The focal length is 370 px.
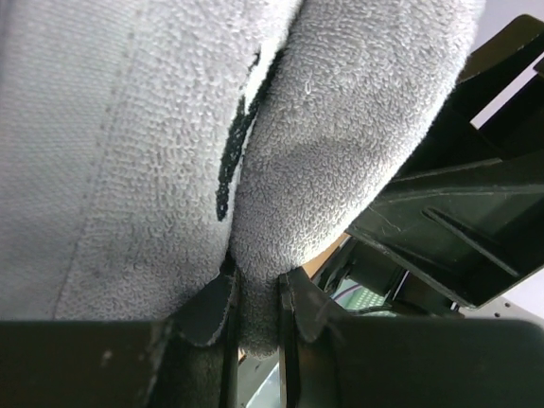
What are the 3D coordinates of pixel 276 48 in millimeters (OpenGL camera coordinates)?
(1, 39, -93)

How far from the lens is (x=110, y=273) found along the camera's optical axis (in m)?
0.094

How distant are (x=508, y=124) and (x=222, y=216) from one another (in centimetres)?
15.5

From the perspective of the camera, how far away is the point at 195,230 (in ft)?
0.339

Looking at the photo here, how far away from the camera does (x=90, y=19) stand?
6.5 cm

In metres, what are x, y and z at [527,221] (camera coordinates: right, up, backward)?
(0.103, -0.007, -0.149)

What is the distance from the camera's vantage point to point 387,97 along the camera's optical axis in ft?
0.325

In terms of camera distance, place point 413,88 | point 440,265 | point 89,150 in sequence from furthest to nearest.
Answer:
point 440,265
point 413,88
point 89,150

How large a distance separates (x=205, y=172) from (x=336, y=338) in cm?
6.4

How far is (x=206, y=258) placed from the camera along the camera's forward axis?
0.359 ft

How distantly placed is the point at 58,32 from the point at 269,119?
0.183ft

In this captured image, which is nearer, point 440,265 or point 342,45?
point 342,45

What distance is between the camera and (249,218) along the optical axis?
0.116m

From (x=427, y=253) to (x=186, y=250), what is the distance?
0.108m

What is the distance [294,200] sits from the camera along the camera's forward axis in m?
0.112

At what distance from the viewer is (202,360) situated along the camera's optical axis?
60 millimetres

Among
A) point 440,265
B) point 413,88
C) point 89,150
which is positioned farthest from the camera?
point 440,265

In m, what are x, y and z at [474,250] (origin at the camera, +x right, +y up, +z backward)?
(0.088, -0.020, -0.159)

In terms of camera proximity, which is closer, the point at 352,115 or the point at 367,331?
the point at 367,331

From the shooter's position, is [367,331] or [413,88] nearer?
[367,331]

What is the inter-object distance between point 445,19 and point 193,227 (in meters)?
0.082

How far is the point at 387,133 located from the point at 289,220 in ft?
0.124

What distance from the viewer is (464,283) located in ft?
0.549
